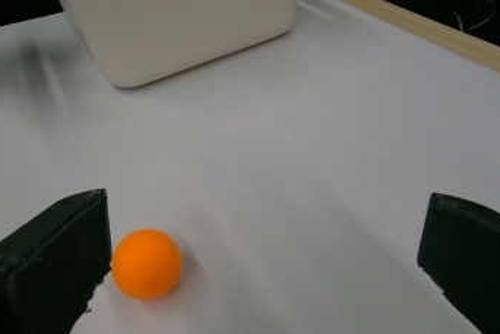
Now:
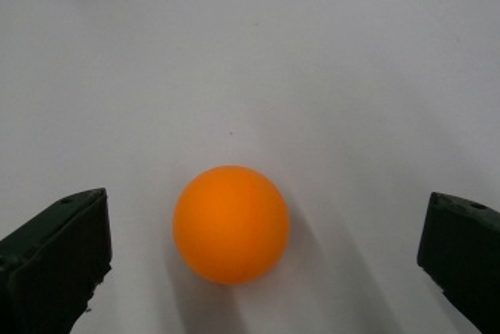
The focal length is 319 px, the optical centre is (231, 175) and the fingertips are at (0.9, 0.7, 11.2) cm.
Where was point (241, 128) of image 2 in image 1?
[158, 208]
